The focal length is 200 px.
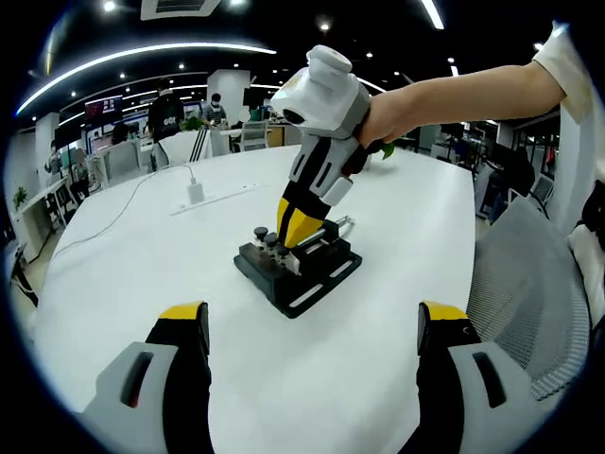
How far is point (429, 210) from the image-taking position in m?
0.497

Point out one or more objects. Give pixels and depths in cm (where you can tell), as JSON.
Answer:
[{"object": "mesh chair", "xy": [529, 274]}, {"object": "vise", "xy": [312, 285], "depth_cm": 25.3}]

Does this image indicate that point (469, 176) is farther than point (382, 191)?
Yes

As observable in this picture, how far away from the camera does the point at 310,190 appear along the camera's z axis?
198 millimetres

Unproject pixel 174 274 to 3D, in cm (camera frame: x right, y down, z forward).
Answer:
(-20.6, 8.2, 24.5)

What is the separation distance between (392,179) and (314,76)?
0.699 m

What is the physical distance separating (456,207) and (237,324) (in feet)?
2.230

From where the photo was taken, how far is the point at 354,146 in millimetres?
170

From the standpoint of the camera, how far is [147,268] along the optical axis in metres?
0.244

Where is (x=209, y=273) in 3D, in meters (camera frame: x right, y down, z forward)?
(-0.147, 0.078, 0.259)

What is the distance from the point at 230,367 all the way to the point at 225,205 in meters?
0.386

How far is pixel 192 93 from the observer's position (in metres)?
4.352

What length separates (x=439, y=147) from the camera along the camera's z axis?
3.826 m

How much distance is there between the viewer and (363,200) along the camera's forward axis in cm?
52.2

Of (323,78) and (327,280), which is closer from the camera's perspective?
(323,78)

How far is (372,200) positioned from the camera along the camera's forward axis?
0.530m

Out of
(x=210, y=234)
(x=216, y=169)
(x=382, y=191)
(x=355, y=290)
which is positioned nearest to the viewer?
(x=355, y=290)

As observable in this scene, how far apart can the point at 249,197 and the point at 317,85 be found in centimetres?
41.6
